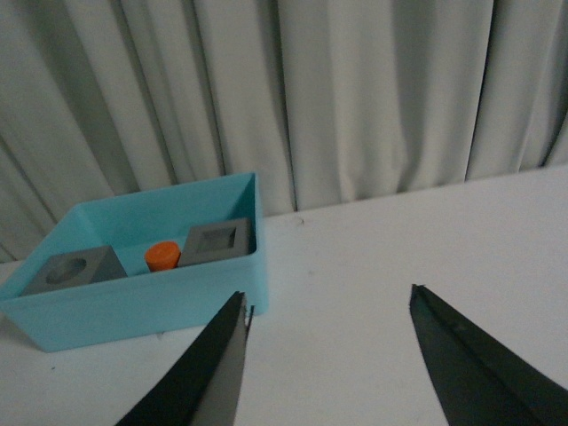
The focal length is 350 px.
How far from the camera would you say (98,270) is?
462mm

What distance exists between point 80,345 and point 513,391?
1.713 ft

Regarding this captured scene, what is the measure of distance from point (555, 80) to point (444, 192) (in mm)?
244

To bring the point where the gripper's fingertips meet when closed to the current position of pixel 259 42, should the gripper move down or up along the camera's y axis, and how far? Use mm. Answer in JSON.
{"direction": "up", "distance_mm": 273}

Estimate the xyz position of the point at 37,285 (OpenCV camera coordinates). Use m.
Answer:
(-0.316, 0.087, 0.448)

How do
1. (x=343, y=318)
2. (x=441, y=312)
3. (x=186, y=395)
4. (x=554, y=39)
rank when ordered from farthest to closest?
1. (x=554, y=39)
2. (x=343, y=318)
3. (x=441, y=312)
4. (x=186, y=395)

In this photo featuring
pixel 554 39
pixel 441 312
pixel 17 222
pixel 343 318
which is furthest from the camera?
pixel 17 222

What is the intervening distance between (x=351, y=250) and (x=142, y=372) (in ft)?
1.084

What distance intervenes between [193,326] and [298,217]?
10.90 inches

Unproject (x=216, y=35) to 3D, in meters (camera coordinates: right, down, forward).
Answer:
(-0.093, -0.249, 0.480)

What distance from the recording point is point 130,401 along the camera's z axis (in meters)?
0.383

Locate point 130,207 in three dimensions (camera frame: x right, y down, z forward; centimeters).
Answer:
(-26.9, -1.8, 61.4)

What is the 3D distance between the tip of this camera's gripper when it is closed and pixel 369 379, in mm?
313

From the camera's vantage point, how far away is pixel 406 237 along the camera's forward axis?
0.557m

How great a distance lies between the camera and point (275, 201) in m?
0.654

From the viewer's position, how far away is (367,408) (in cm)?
34.0

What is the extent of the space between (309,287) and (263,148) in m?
0.243

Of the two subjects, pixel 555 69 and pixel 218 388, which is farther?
pixel 555 69

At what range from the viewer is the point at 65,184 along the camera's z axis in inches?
23.32

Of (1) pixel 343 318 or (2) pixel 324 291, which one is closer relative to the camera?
(1) pixel 343 318

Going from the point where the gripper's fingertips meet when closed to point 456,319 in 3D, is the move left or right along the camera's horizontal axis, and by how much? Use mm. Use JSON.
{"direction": "right", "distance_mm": 32}

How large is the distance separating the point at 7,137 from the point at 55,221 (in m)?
0.167

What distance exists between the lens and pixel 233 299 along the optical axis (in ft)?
0.303

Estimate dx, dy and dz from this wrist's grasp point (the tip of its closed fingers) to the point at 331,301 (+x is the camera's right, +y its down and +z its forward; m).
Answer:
(0.054, 0.088, 0.366)

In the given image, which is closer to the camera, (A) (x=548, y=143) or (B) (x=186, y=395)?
(B) (x=186, y=395)

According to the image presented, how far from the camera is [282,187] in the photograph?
2.101 feet

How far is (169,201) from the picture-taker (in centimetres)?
61.3
